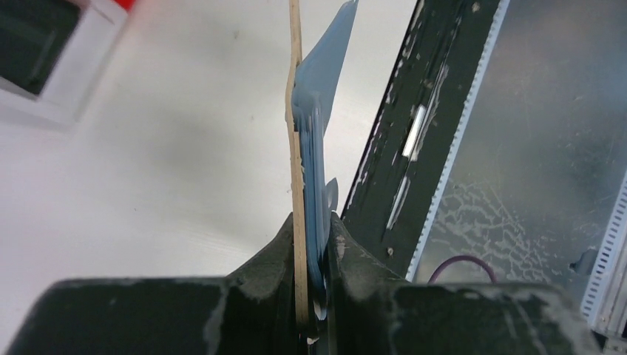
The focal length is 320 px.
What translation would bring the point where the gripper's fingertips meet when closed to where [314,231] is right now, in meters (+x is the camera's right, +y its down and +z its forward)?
(0.001, -0.003, -0.056)

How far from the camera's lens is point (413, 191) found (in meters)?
0.427

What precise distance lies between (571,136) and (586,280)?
9.66 inches

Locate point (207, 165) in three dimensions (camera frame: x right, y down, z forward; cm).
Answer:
(-12.3, -1.5, 35.5)

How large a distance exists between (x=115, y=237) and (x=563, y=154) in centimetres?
62.9

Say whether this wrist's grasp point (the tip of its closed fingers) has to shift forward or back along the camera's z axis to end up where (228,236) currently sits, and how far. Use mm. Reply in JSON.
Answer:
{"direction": "forward", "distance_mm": 217}

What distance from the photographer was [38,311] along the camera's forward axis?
32 millimetres

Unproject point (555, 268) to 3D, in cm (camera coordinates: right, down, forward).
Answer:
(38.1, 14.4, 51.0)

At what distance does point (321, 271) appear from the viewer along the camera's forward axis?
0.302ft

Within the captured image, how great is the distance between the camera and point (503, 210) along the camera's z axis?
1.548 feet

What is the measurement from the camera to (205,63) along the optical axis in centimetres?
34.6

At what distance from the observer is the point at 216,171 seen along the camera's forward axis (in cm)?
35.7

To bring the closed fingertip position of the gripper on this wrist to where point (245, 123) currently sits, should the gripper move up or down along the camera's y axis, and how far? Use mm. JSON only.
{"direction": "up", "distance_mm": 81}

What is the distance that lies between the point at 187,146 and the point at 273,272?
11.92 inches

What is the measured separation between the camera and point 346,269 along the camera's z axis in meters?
0.082

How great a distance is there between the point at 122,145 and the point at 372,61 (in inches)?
11.87

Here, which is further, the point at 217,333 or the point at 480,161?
the point at 480,161

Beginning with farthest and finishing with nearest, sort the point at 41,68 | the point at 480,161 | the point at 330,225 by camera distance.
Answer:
the point at 480,161
the point at 41,68
the point at 330,225

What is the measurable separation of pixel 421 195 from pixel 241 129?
0.818 feet

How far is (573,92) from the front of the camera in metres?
0.497

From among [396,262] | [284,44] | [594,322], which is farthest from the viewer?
[594,322]

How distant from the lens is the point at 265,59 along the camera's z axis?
363mm

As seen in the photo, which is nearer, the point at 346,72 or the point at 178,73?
the point at 178,73

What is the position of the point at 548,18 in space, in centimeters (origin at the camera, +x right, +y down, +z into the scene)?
(34.3, -23.9, 47.3)

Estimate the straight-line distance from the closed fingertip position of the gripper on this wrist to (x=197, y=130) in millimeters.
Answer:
249

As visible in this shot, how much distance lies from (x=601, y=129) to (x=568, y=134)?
0.244 feet

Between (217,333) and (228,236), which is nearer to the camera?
(217,333)
